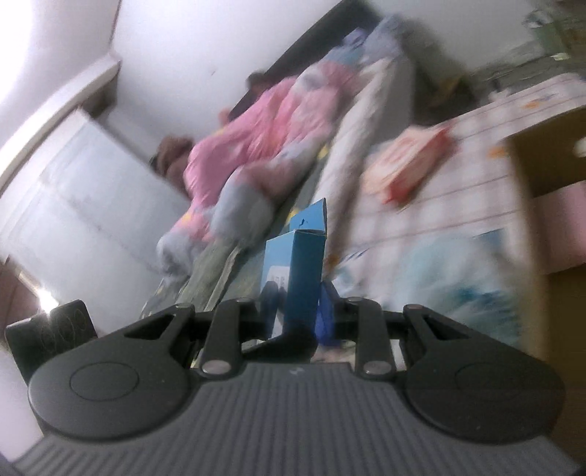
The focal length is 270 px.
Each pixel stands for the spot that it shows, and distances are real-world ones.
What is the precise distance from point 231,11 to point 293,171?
1.87m

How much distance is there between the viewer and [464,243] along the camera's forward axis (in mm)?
232

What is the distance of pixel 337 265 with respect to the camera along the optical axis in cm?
51.2

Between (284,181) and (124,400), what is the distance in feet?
2.58

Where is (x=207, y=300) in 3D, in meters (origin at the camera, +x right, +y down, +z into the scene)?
(-0.252, 0.208, 0.726)

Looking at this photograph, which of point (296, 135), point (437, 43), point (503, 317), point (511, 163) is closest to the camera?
point (503, 317)

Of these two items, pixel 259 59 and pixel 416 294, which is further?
pixel 259 59

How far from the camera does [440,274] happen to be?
8.69 inches

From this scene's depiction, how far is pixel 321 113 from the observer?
970mm

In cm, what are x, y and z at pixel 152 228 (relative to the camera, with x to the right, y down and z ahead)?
(-150.3, 2.2, 257.7)

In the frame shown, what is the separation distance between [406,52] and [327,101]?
1.04 meters

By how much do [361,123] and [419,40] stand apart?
122.5 centimetres

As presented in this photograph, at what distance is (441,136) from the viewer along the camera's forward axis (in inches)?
17.76

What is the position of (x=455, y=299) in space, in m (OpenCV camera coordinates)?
(0.134, 0.062, 0.196)

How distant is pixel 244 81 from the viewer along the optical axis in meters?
2.27

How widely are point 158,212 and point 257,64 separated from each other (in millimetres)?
1793

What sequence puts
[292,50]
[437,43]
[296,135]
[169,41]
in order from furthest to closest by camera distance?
[169,41] → [292,50] → [437,43] → [296,135]

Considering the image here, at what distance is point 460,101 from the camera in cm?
116.1

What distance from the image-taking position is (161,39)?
2050 mm

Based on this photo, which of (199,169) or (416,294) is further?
(199,169)

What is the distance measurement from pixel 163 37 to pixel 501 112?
2.91 metres

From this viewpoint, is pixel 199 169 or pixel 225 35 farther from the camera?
pixel 225 35

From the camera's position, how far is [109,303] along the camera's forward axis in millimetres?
2142
